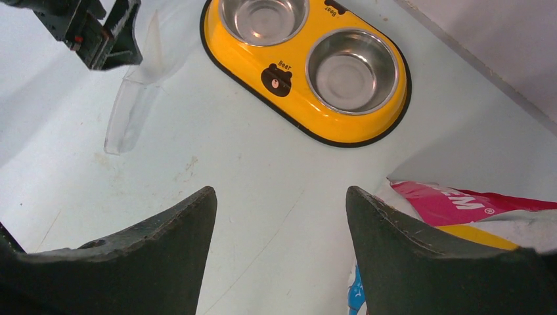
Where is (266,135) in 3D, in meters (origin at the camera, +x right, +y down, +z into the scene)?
(-0.023, -0.035, 0.447)

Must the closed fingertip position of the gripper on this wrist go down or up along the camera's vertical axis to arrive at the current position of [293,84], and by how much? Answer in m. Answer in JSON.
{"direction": "up", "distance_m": 0.126}

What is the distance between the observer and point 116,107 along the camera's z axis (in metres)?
0.452

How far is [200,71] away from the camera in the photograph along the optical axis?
464 millimetres

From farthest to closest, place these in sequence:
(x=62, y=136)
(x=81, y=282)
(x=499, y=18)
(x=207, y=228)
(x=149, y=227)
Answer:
(x=62, y=136)
(x=499, y=18)
(x=207, y=228)
(x=149, y=227)
(x=81, y=282)

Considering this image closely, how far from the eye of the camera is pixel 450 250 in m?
0.066

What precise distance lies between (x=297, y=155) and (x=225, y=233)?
0.527 ft

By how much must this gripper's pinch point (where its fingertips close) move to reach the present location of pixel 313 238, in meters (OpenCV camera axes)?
(0.049, 0.102, 0.271)

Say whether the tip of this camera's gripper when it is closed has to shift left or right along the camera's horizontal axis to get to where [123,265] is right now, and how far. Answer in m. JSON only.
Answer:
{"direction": "left", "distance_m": 0.035}

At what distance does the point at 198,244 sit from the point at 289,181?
12.56 inches

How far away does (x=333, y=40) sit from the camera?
435mm

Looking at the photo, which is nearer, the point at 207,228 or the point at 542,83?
the point at 207,228

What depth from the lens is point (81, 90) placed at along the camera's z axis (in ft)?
1.496

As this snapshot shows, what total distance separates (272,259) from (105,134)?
32.6 cm

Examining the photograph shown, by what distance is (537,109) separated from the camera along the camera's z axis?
0.463 metres

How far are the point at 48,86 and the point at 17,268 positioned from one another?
55.2cm

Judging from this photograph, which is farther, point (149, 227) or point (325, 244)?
point (325, 244)

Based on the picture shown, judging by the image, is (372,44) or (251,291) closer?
(251,291)

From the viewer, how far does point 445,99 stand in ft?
1.521

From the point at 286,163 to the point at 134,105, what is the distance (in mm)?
260

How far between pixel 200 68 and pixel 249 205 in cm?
23.8

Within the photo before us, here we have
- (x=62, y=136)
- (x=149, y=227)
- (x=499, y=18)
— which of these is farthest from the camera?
(x=62, y=136)

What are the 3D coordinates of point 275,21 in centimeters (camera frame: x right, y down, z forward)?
(-0.9, -22.8, 47.2)

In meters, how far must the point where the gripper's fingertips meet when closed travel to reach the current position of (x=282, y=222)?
0.285

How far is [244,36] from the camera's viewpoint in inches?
17.91

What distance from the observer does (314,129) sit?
437 mm

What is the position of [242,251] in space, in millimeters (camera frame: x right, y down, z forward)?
(-57, 137, 416)
